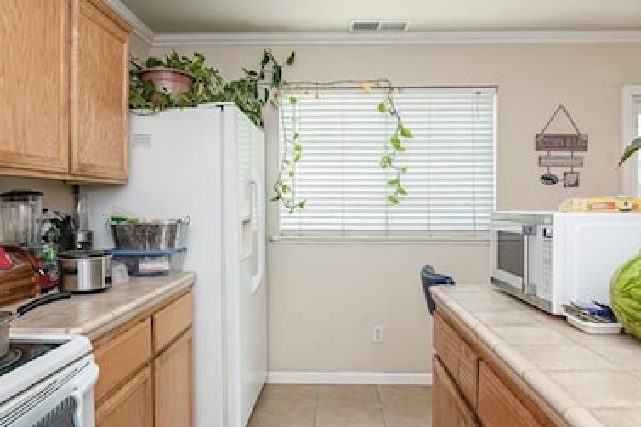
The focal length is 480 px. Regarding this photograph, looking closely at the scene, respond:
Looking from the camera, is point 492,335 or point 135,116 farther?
point 135,116

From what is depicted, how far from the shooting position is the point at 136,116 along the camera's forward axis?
250cm

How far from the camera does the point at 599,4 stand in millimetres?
2869

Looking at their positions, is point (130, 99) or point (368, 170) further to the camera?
point (368, 170)

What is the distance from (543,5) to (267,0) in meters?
1.64

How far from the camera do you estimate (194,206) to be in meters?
2.48

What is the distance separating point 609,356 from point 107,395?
4.72ft

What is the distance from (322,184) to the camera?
346cm

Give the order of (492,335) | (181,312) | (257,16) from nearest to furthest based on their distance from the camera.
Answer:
(492,335)
(181,312)
(257,16)

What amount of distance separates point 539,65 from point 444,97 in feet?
2.27

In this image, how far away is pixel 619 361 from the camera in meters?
1.04

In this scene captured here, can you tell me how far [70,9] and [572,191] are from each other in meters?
3.20

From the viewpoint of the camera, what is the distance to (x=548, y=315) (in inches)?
57.8

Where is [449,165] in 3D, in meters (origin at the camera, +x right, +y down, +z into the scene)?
(0.92, -0.34, 3.45)

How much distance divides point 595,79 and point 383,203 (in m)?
1.70

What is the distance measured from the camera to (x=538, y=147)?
3.39m

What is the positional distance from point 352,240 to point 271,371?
1108mm

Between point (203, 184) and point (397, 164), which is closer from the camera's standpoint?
point (203, 184)

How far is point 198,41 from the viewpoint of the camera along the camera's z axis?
11.1 feet

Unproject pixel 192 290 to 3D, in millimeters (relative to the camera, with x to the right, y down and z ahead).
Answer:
(-657, 393, 2490)

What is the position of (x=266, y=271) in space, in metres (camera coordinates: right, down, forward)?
(-0.39, 0.41, 3.44)

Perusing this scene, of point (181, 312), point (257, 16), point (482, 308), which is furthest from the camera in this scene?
point (257, 16)

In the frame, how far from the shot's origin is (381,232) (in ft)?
11.4
